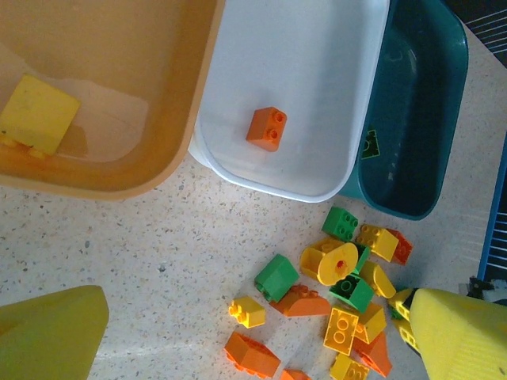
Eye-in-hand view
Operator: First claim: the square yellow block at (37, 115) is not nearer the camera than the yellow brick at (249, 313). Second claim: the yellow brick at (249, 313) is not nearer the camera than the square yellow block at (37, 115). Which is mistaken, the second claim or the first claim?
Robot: The first claim.
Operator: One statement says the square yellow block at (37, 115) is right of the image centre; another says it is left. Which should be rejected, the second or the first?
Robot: The first.
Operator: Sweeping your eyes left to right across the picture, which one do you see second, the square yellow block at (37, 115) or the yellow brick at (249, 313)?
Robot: The yellow brick.
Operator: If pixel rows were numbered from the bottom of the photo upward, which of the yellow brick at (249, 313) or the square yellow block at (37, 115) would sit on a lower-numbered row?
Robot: The yellow brick.
